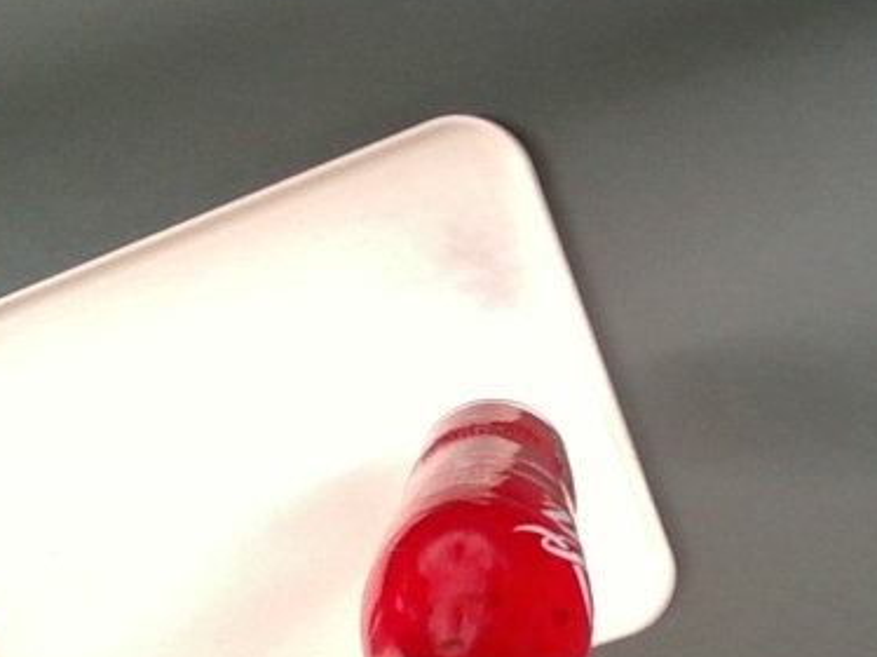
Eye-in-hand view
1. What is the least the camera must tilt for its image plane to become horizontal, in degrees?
10
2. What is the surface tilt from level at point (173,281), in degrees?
0
